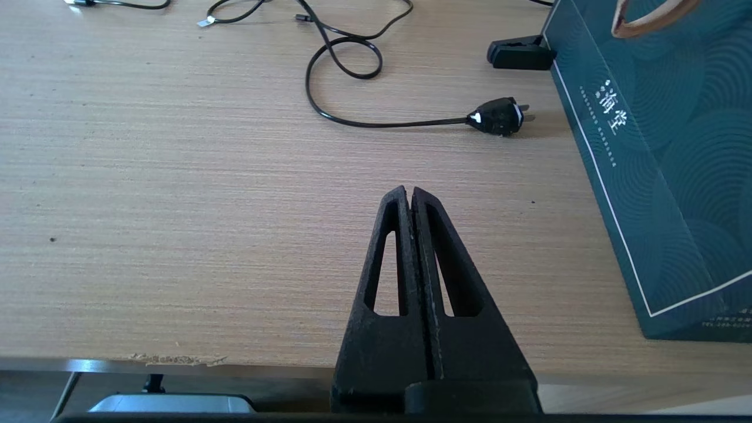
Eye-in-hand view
Camera-to-black clip at 515,53 range? Reply in plain English.
From the lens, the black clip at 515,53 is about 36.1 centimetres away.
Hey, how wide's the black clip at 515,53? Reply in plain English.
The true width of the black clip at 515,53 is 3.0 centimetres.
What's the end-to-end length of the black clip at 515,53? Reply in plain English.
Taking its longest dimension, the black clip at 515,53 measures about 6.4 centimetres.
